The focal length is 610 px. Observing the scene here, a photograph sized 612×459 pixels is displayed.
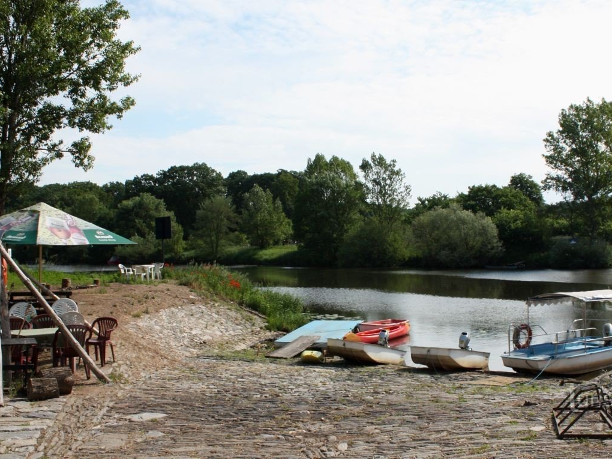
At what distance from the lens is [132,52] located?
24.8m

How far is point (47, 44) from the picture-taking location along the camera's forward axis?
22.2m

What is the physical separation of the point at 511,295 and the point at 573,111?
112ft

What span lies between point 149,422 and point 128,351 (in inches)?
214

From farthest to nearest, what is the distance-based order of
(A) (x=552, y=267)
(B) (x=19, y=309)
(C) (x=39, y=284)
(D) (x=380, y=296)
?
(A) (x=552, y=267) > (D) (x=380, y=296) > (C) (x=39, y=284) > (B) (x=19, y=309)

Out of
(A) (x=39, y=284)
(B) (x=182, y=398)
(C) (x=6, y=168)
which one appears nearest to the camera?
(B) (x=182, y=398)

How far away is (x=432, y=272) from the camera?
6080 cm

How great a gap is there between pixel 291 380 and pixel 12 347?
5251 millimetres

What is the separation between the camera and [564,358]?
52.0 feet

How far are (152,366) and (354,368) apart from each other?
204 inches

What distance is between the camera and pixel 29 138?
23.9 metres

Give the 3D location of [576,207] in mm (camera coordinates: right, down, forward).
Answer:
(29131, -2385, 63724)

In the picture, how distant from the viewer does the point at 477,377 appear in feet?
48.3

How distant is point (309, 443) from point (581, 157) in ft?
206

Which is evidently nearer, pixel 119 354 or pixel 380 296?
pixel 119 354

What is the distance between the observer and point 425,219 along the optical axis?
69759 millimetres

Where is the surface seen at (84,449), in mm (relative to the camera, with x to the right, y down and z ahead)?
(-2708, 2689, 7562)

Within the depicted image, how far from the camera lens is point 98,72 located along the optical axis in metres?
23.8

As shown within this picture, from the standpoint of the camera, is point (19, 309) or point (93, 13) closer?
point (19, 309)

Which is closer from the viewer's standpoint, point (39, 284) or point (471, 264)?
point (39, 284)

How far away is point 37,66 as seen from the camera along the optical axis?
22093mm

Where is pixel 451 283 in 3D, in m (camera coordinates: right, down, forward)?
(11.51, 4.27, 47.32)

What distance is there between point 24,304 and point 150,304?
20.0 ft
